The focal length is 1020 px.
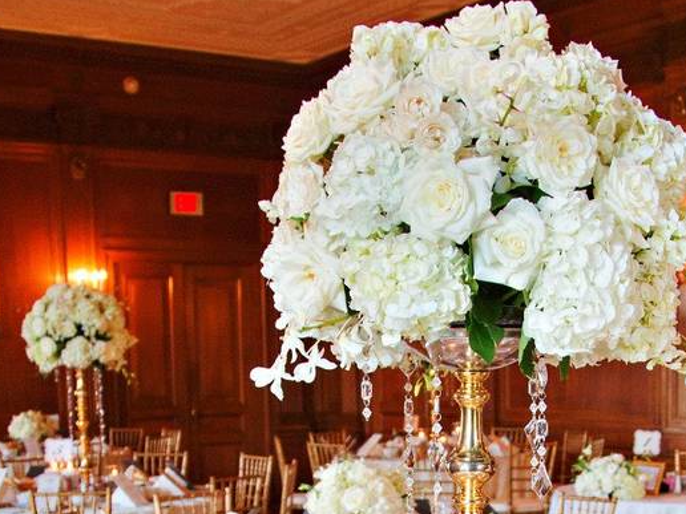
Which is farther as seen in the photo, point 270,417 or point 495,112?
point 270,417

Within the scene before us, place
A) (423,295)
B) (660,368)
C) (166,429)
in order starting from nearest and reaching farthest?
(423,295)
(660,368)
(166,429)

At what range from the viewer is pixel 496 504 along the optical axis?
303 inches

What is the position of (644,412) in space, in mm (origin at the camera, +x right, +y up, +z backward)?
(2607, -1350, -8639)

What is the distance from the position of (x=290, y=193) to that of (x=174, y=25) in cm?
1008

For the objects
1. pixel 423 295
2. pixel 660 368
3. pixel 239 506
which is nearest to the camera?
pixel 423 295

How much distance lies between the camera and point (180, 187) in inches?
472

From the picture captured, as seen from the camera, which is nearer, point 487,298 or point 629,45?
point 487,298

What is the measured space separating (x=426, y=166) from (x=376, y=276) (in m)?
0.17

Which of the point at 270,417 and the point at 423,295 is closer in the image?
the point at 423,295

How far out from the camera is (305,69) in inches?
489

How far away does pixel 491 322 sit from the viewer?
60.9 inches

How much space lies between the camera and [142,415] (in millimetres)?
11485

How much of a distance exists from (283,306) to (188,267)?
1053 centimetres

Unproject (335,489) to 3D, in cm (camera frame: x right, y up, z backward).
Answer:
(-3, -93, -408)

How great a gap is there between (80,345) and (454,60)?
5.62 meters

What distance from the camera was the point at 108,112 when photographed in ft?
37.9

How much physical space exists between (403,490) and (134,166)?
814 centimetres

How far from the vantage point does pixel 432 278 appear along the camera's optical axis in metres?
1.46

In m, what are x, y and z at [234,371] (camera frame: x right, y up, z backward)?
(-1.25, -1.33, -12.08)

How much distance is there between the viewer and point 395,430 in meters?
10.6

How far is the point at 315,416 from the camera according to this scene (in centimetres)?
1242

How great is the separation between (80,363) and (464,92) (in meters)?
5.61
